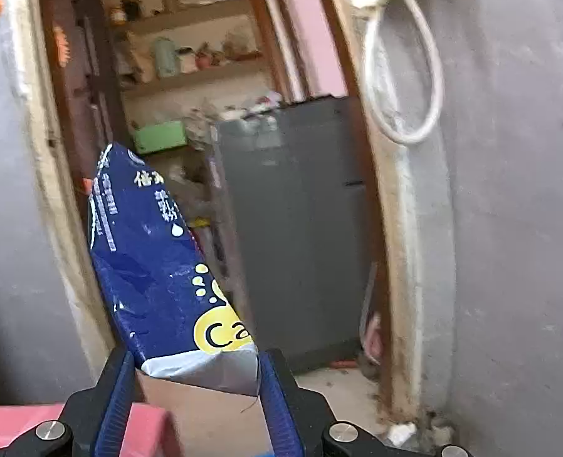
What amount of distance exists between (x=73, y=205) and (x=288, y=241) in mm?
634

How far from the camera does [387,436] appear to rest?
0.881 metres

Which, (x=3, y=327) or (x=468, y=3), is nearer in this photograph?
(x=468, y=3)

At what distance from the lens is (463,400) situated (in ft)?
2.676

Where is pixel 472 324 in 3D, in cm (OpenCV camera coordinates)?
(44.2, 20.0, 77.7)

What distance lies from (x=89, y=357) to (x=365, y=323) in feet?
2.823

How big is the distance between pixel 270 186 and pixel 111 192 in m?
0.985

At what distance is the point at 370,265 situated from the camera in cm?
122.9

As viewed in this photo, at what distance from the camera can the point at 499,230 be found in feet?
2.125

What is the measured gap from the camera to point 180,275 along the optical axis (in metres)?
0.135

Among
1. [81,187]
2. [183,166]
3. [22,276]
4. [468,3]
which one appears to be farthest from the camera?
[183,166]

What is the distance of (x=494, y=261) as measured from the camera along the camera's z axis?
0.673 meters

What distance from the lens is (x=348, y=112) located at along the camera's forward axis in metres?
1.159

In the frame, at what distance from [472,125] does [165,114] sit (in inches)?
64.82

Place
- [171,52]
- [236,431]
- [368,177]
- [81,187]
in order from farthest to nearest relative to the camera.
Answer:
[171,52] > [236,431] > [368,177] > [81,187]

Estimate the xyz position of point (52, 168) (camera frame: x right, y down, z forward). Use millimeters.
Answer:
(-458, -132, 682)

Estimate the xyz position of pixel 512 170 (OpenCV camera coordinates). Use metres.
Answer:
(0.408, -0.104, 0.578)

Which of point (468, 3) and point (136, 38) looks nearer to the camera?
point (468, 3)

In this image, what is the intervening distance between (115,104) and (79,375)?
113.7 centimetres

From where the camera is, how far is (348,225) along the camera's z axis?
1198mm

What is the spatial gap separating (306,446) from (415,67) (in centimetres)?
84.2

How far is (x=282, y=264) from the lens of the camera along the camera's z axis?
46.00 inches

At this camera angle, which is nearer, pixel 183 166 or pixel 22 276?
pixel 22 276
